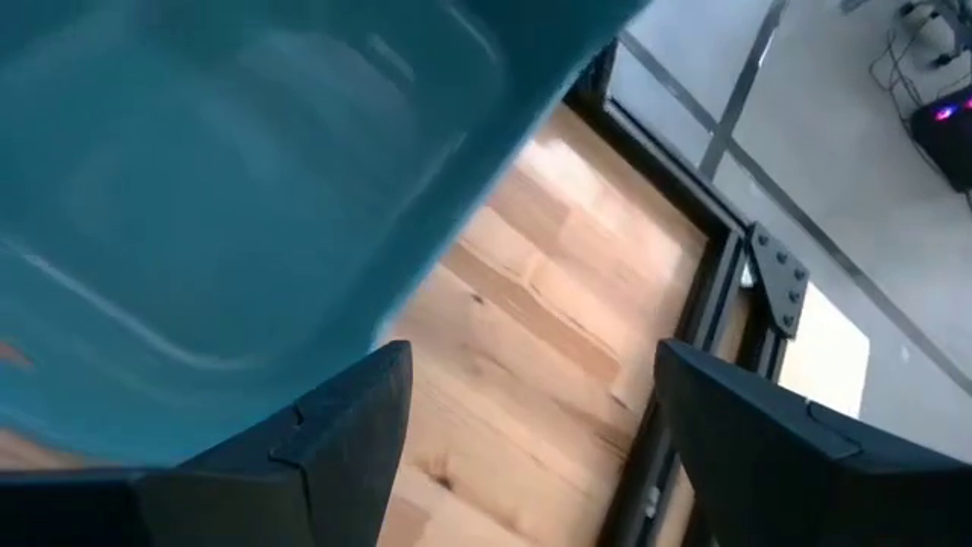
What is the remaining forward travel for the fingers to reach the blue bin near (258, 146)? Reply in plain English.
Depth-wise, along the approach, the blue bin near (258, 146) lies in front of the fingers by 130 mm.

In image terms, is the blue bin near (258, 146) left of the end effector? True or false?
true

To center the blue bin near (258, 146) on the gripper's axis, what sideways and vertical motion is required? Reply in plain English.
To center the blue bin near (258, 146) on the tool axis, the gripper moves 118 mm to the left and 32 mm up.

